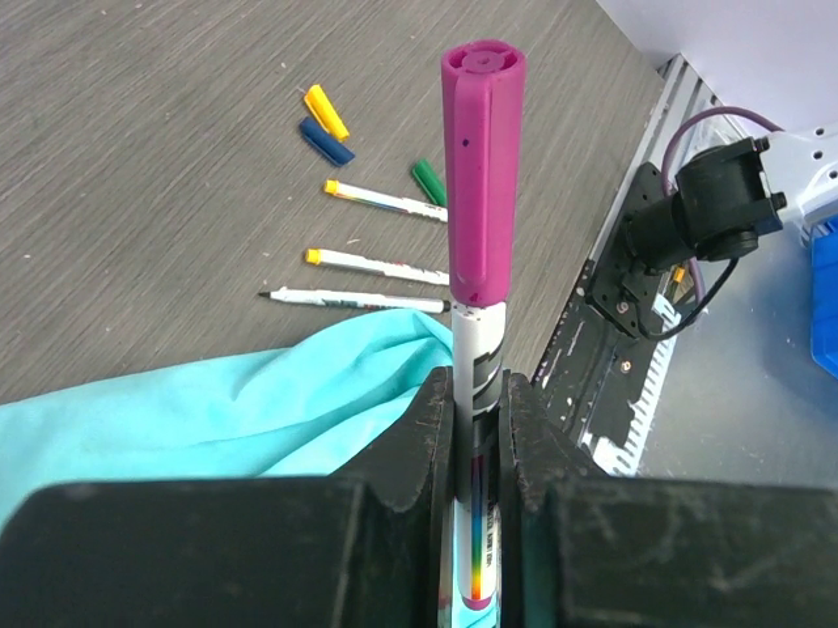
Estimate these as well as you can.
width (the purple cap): 1.1 centimeters
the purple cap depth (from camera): 8.0 centimeters
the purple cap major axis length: 4.1 centimeters
